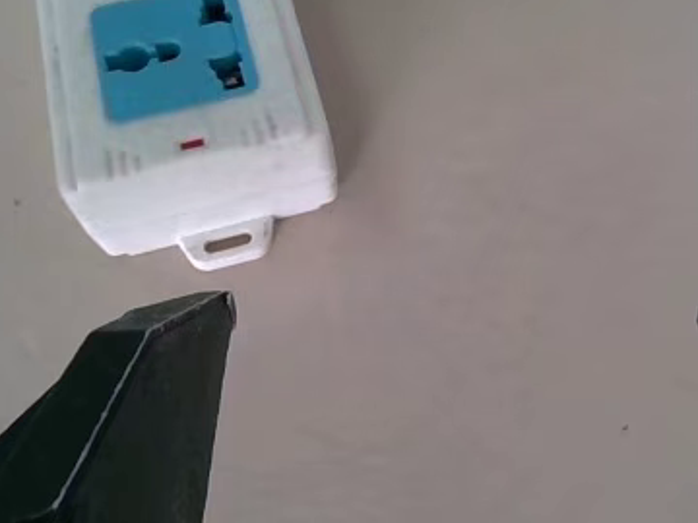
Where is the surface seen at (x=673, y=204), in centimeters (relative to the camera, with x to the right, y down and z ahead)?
(8.5, -1.5, 19.4)

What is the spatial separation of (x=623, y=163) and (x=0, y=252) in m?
0.159

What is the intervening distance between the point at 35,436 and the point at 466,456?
0.390 ft

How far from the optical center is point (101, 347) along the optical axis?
3.06 inches

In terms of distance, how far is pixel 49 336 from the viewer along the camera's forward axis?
183mm

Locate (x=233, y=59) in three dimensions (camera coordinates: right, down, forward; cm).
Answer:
(-2.6, -4.6, 17.3)

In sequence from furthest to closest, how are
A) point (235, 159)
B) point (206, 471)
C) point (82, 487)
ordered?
point (235, 159) > point (206, 471) > point (82, 487)

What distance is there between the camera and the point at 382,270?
188 mm

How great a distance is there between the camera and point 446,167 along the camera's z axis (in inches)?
7.86

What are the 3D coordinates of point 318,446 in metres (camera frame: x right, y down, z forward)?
(-0.006, 0.041, 0.172)

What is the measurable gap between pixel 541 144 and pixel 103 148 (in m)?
0.110

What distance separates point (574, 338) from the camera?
0.592 feet

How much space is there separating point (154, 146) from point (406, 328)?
0.070 m

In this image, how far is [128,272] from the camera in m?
0.189

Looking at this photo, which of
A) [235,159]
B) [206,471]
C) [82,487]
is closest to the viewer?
[82,487]

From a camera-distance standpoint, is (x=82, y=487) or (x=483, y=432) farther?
(x=483, y=432)

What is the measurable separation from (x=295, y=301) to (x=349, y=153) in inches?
1.69

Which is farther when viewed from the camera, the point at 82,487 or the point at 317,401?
the point at 317,401

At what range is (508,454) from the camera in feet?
0.557

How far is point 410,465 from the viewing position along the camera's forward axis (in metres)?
0.169

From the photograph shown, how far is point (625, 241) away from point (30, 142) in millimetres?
156

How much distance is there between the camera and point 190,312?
0.093m

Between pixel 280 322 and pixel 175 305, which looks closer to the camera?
pixel 175 305
